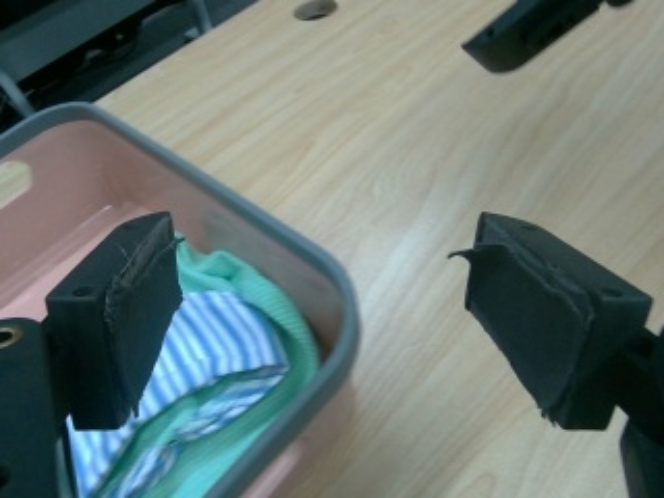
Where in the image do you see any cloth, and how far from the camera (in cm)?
x=214, y=345, 21.9 cm

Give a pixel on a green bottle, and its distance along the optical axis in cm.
This photo doesn't show any green bottle.

